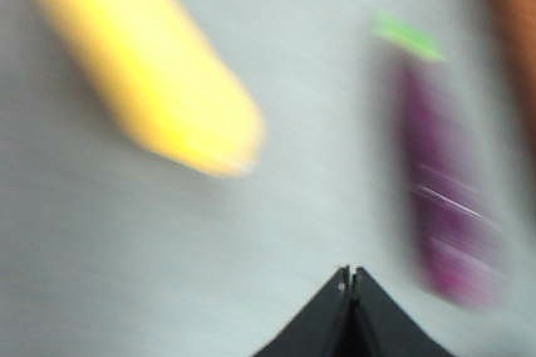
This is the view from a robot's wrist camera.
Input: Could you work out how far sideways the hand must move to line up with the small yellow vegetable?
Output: 4 inches to the left
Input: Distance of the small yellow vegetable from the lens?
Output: 10 inches
